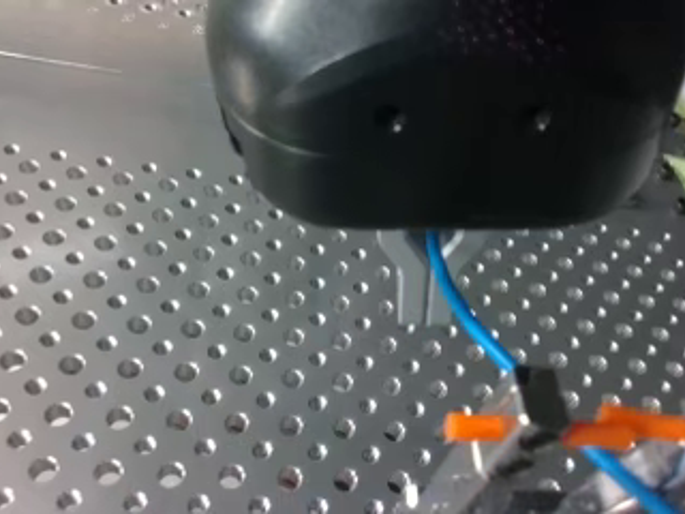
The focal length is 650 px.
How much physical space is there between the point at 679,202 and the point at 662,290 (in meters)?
0.08

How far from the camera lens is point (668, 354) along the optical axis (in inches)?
11.94

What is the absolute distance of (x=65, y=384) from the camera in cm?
23.8

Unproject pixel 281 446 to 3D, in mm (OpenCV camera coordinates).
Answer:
(-22, 69, 237)

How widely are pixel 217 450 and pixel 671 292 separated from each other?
0.24 m

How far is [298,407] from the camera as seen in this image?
248 mm

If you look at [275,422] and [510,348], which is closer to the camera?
[275,422]

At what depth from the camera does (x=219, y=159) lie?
13.01 inches

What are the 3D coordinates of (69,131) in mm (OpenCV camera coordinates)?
(-130, -60, 323)

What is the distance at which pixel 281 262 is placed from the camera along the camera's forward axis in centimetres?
29.4

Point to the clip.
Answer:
[604,429]

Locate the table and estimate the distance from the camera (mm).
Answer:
(133, 354), 251 mm

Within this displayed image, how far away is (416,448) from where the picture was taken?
0.807ft

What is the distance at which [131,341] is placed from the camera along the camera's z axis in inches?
9.99

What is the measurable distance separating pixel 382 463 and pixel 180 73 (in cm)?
24.4

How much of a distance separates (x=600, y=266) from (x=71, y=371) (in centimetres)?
25.5

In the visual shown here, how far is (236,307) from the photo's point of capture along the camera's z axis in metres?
0.27

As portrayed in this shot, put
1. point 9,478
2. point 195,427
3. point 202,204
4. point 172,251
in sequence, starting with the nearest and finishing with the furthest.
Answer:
point 9,478
point 195,427
point 172,251
point 202,204

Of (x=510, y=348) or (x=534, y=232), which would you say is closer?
(x=510, y=348)
